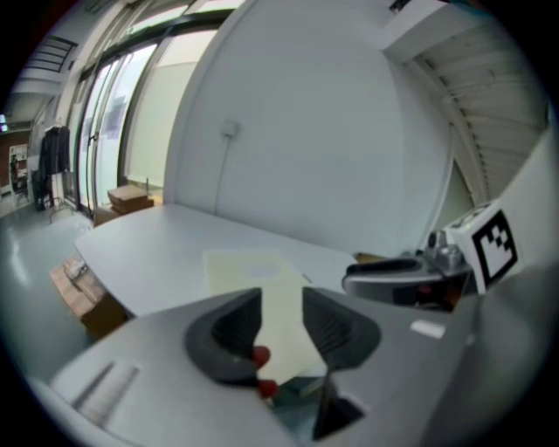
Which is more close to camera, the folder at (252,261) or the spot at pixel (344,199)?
the folder at (252,261)
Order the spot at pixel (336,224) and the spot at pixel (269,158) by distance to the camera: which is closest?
the spot at pixel (269,158)
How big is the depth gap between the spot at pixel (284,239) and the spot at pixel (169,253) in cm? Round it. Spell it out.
thirty-five centimetres
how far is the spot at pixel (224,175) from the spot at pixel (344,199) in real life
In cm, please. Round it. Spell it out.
seventy-three centimetres
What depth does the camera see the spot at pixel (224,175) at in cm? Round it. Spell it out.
sixty-nine centimetres
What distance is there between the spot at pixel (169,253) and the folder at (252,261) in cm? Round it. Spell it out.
twenty-eight centimetres
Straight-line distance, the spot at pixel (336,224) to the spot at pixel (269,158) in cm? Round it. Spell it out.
fifty-eight centimetres
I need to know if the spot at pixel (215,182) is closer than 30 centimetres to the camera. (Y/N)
N
